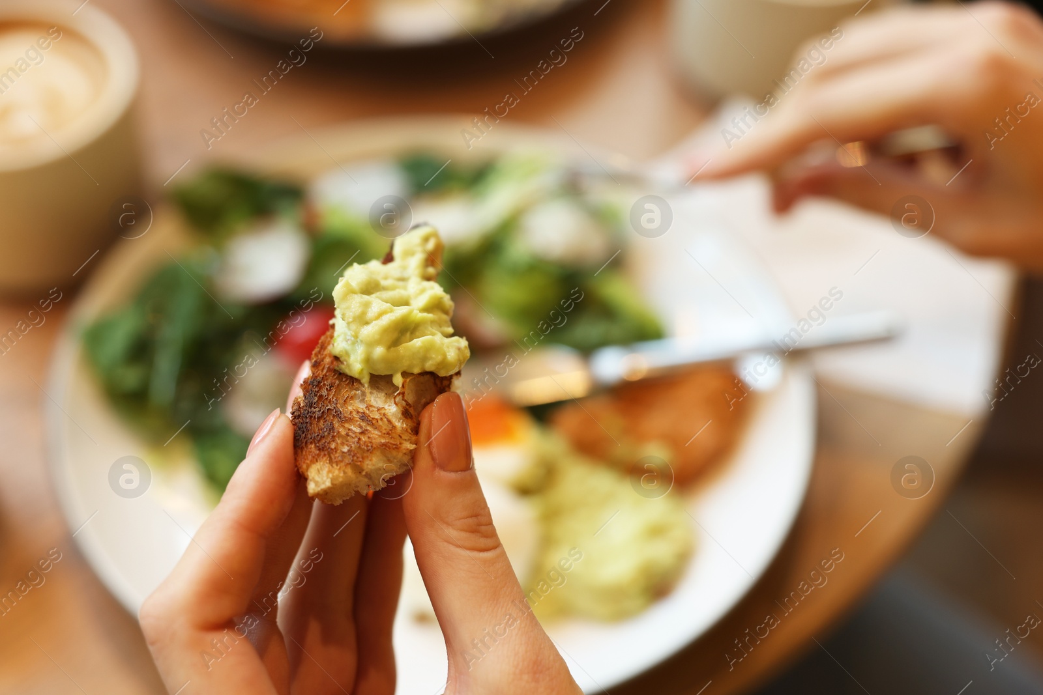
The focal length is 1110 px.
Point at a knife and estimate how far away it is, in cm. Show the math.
Position in the image: (652, 357)
Edges: (464, 385), (902, 326)
Size in pixels = √((902 - 464)² + (385 - 326)²) = 442 px
True size ≈ 15.2 cm
Distance = focal length · true size / size in pixels = 1110 · 15.2 / 442 = 38.2 cm
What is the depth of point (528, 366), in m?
0.387
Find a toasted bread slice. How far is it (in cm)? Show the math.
Position in the image: (357, 426)
Edges: (302, 474), (432, 372)
Size in pixels = √((432 - 302)² + (474 - 372)²) = 165 px
True size ≈ 3.6 cm
Distance = focal length · true size / size in pixels = 1110 · 3.6 / 165 = 24.2 cm
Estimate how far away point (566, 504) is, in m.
0.361
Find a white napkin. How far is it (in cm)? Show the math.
Position in the image: (874, 279)
Edges: (667, 154), (996, 370)
Size in pixels = √((996 - 667)² + (370 - 154)²) = 394 px
True size ≈ 14.1 cm
Distance = focal length · true size / size in pixels = 1110 · 14.1 / 394 = 39.7 cm
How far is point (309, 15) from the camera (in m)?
0.455
